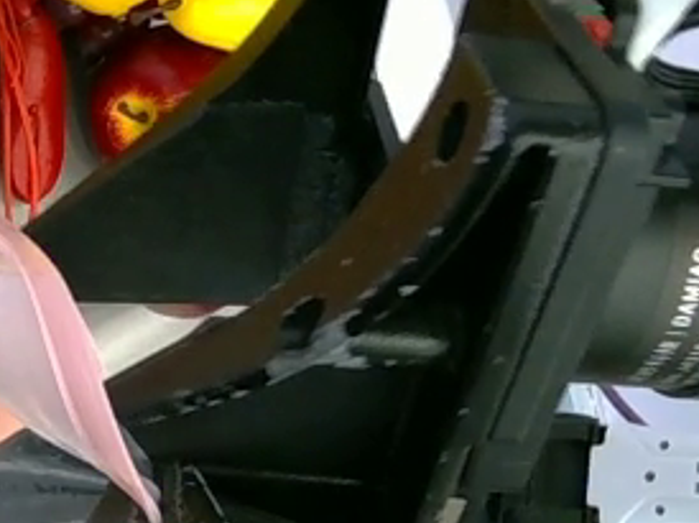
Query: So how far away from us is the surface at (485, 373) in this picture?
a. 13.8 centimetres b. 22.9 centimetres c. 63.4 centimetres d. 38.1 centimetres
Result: a
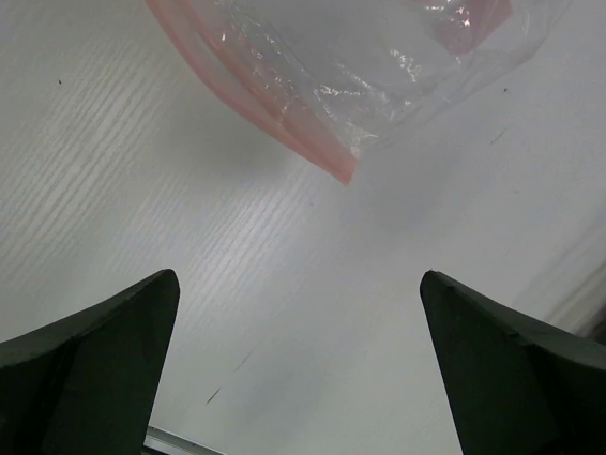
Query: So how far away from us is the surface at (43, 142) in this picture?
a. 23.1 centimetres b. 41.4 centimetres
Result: a
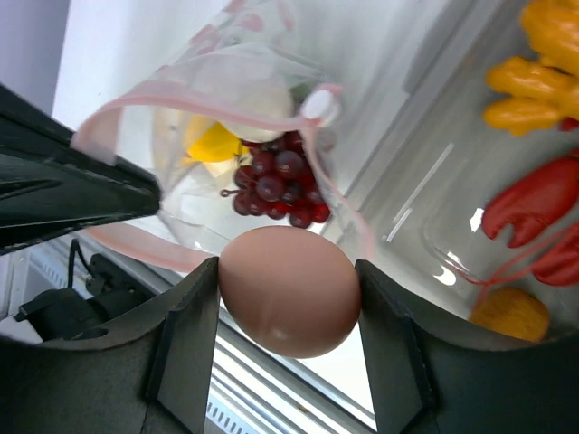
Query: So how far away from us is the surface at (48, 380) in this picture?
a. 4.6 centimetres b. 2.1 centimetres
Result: a
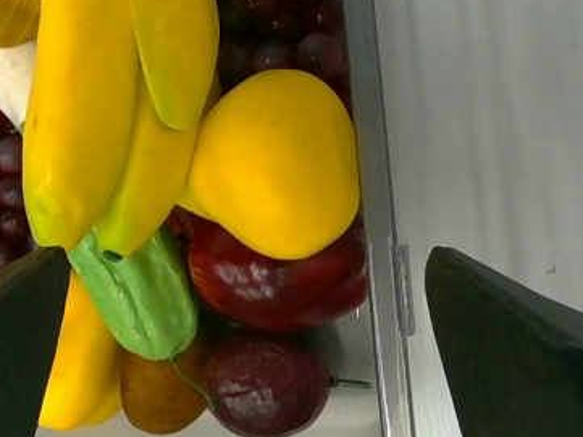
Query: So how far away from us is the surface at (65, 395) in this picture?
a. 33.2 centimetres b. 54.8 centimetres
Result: a
